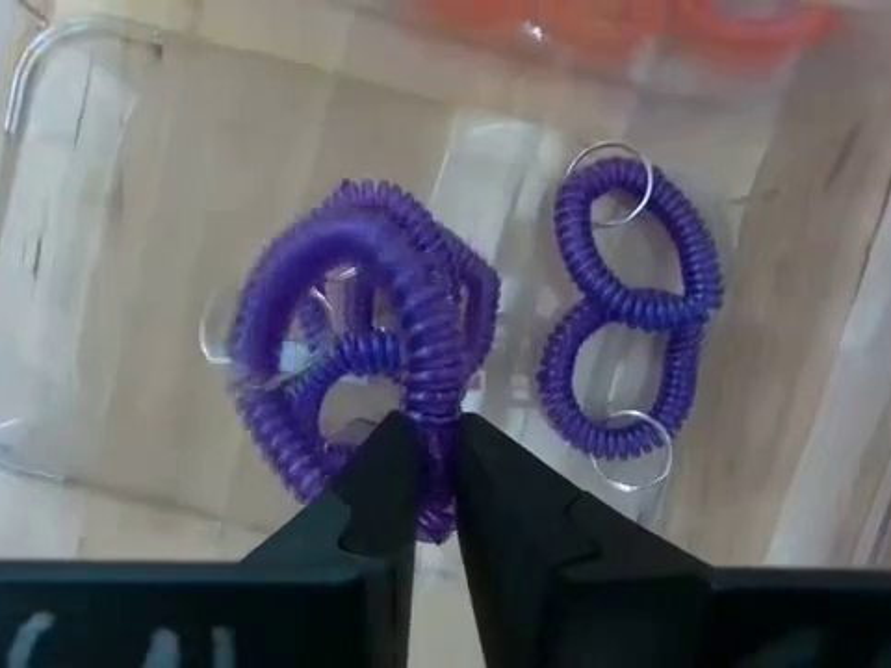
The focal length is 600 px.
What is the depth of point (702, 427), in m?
0.200
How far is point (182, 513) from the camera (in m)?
0.203
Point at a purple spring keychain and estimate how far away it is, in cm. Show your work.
Location: (650, 308)
Edge pixels: (618, 457), (647, 161)
Span in the image = √((647 - 618)² + (457 - 161)²) = 297 px
True span ≈ 9.2 cm
Distance = focal length × true span / span in the image = 600 × 9.2 / 297 = 18.6 cm
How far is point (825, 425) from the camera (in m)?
0.200
